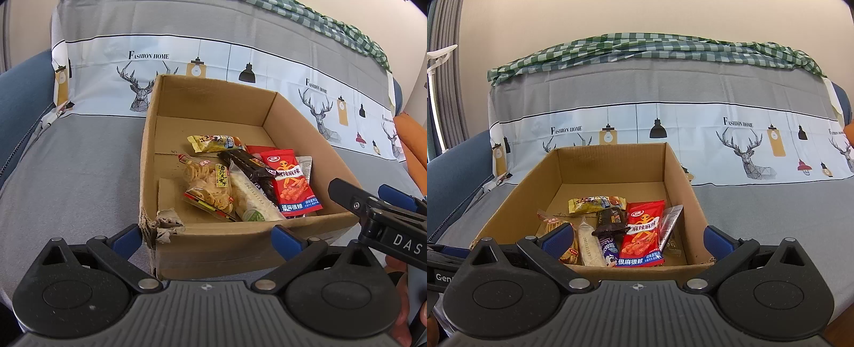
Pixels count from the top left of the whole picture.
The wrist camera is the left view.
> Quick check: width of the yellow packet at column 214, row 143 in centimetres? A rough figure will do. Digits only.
3
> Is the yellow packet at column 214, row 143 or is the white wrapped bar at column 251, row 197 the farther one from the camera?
yellow packet
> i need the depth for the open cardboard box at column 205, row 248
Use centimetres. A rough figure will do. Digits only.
15
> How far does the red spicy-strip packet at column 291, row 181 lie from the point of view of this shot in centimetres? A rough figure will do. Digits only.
29
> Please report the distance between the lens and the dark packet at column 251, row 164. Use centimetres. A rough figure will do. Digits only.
31
